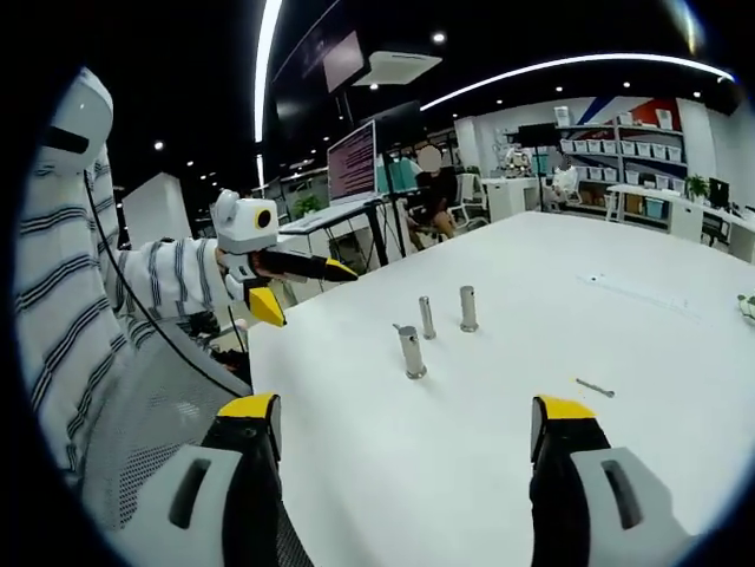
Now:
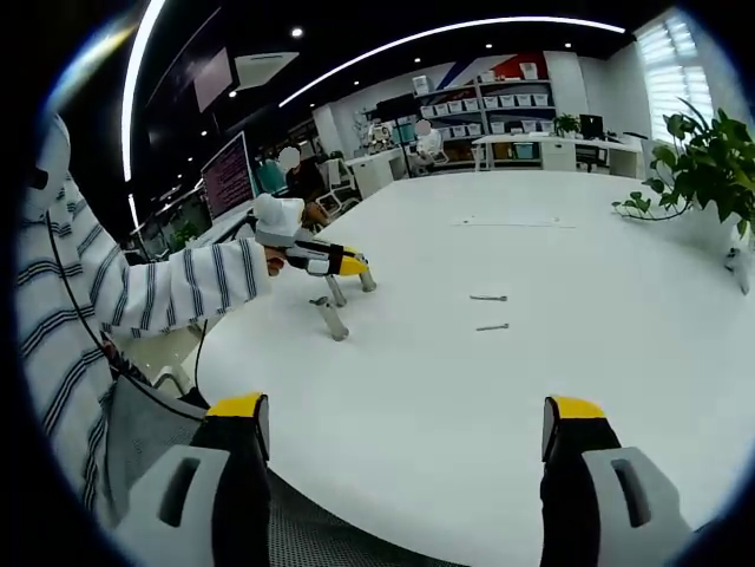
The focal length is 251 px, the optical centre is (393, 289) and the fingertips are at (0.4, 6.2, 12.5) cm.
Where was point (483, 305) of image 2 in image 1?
[586, 393]
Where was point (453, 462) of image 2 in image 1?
out of view
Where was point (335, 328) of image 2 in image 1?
[412, 364]
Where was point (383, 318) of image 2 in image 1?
[472, 367]
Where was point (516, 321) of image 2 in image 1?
[616, 421]
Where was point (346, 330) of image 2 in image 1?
[424, 368]
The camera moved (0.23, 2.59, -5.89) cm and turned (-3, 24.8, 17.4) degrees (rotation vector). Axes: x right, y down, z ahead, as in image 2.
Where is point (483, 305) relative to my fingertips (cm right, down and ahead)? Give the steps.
Match in image 1: (586, 393)
Lens distortion: too large to triangulate
Depth ≈ 32.2 cm
Right of the camera ≈ 12.1 cm
Down from the camera ≈ 2.1 cm
Offset = (right, down, depth) - fingertips = (12.1, 2.1, 32.2) - (0.4, 6.2, 12.5) = (11.7, -4.1, 19.7) cm
Is that point where the fingertips would close? no
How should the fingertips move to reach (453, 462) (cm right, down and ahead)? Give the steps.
Match in image 1: out of view, so can't triangulate
Depth ≈ 17.3 cm
Right of the camera ≈ 5.1 cm
Down from the camera ≈ 14.7 cm
Offset = (right, down, depth) - fingertips = (5.1, 14.7, 17.3) - (0.4, 6.2, 12.5) = (4.7, 8.5, 4.8) cm
Is that point where the fingertips would close? no
